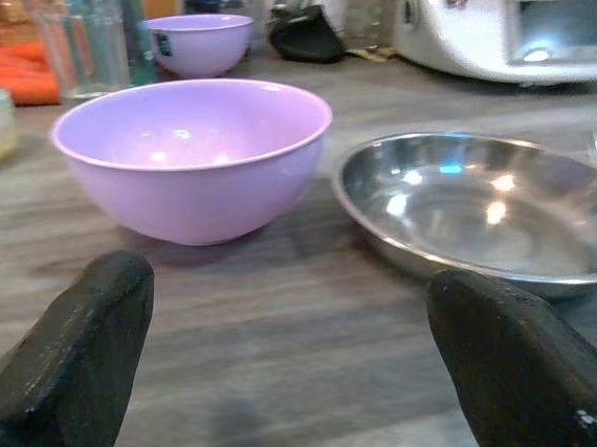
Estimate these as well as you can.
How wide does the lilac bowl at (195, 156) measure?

The lilac bowl at (195, 156): about 108 mm.

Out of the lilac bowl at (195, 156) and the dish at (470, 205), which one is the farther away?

That would be the lilac bowl.

